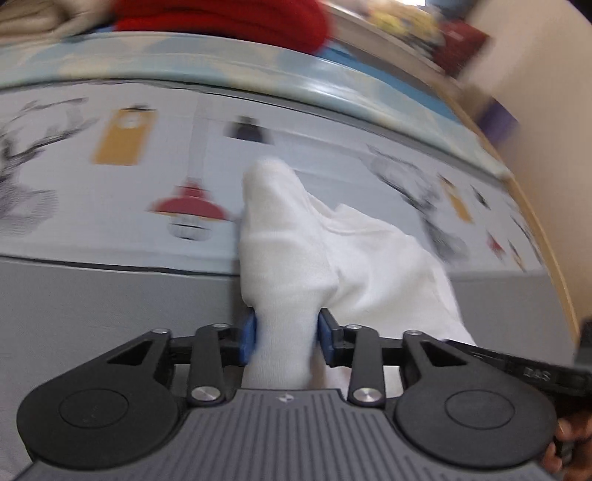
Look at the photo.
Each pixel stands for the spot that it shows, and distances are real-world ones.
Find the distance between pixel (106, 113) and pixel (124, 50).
I get 0.259 m.

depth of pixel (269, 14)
Around 0.483 m.

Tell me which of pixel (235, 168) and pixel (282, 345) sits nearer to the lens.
Going with pixel (282, 345).

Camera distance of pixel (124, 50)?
Depth: 0.382 m.

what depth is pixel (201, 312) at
I'd say 0.214 m.

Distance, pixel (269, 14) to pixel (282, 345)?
Close to 0.704 m.

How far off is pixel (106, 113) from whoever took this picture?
The camera is 0.284 m from pixel (106, 113).

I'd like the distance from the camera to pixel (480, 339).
Pixel (480, 339) sits about 0.323 m away.

